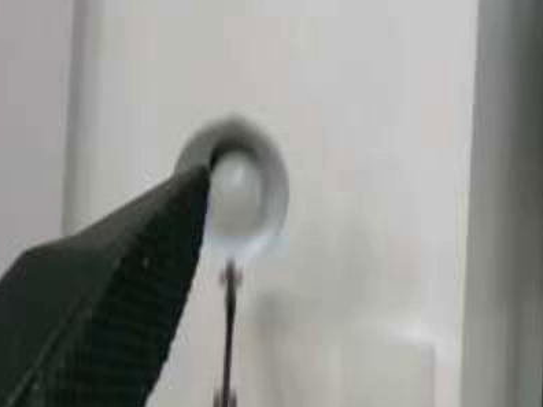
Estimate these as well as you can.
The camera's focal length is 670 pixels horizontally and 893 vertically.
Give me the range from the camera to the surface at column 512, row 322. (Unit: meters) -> About 0.916 m
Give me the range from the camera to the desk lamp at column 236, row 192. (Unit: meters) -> About 0.727 m
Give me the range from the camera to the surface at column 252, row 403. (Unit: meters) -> About 1.107 m
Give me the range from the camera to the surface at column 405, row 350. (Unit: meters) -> About 0.848 m
